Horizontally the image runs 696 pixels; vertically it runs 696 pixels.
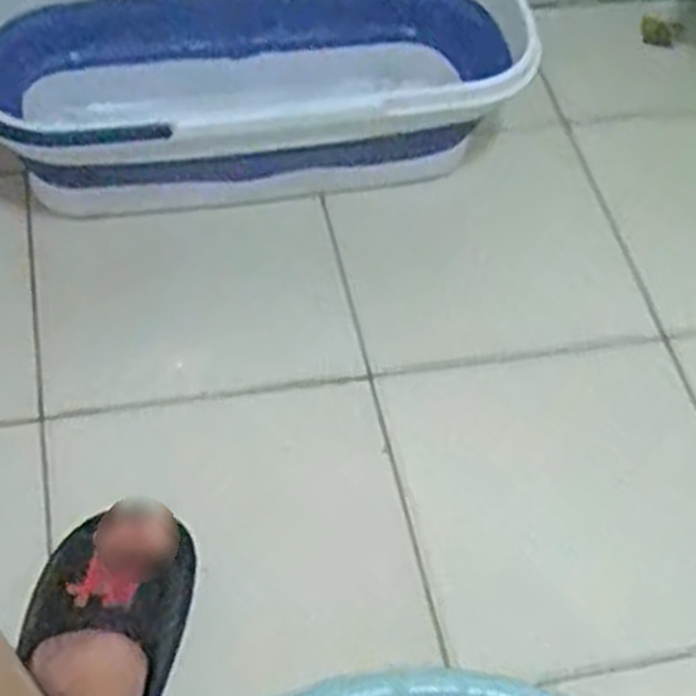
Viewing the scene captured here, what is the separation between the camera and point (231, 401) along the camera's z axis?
3.031 feet

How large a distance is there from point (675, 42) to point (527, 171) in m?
0.341

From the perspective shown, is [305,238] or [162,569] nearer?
[162,569]

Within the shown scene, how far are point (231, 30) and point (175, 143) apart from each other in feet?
0.761

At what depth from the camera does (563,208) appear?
1.089 metres

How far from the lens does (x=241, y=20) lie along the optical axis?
3.481 ft

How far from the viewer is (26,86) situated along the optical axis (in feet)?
3.264

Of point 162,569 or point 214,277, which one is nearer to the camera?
point 162,569

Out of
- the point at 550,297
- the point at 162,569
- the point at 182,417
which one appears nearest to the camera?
the point at 162,569

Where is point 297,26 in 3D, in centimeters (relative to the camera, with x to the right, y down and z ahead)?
(-5.3, -33.2, 106.3)

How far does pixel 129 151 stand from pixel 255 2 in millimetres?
269

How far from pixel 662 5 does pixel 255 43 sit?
0.535 metres

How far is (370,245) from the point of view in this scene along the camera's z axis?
103.3 centimetres

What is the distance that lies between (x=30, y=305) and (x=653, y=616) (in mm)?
625

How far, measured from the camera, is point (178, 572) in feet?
2.528

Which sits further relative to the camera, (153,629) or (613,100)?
(613,100)

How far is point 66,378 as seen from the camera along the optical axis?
3.102ft

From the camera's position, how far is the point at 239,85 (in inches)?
42.48

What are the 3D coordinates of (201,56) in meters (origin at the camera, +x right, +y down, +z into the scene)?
(-0.152, -0.302, 1.063)

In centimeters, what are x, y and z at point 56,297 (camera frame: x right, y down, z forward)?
(-27.0, -4.7, 94.9)

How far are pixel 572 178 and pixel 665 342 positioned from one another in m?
0.209

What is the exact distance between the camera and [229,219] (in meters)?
0.975

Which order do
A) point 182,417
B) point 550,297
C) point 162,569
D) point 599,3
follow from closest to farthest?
point 162,569, point 182,417, point 550,297, point 599,3
